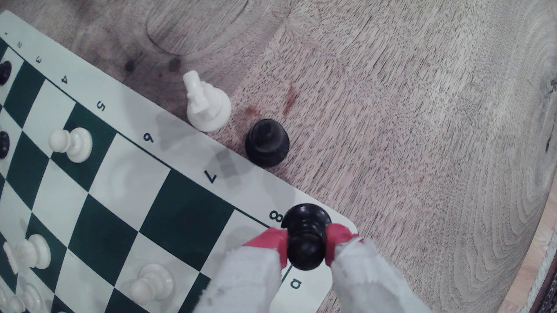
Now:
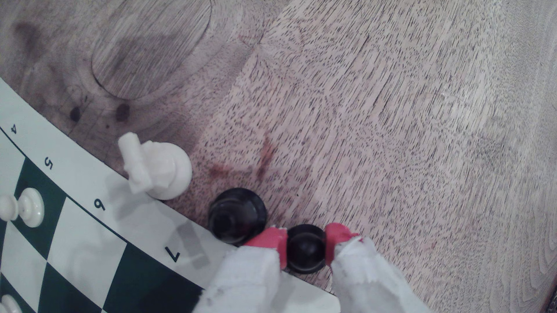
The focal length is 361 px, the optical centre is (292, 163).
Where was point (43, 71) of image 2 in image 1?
[98, 32]
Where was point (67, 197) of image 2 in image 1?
[117, 133]
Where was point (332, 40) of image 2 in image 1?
[343, 18]
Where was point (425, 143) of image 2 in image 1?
[413, 98]
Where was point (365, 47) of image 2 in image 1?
[368, 24]
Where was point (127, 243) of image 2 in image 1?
[171, 169]
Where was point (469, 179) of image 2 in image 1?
[450, 129]
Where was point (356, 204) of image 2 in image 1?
[359, 140]
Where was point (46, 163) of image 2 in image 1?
[98, 106]
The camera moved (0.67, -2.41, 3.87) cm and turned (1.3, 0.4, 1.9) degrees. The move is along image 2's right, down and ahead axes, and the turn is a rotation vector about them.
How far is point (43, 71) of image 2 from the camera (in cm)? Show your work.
Same point in image 1: (98, 32)
Lens distortion: too large to triangulate
Depth ≈ 13.2 cm
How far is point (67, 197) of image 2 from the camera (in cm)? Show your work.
Same point in image 1: (117, 133)
Lens distortion: too large to triangulate
Depth ≈ 12.6 cm
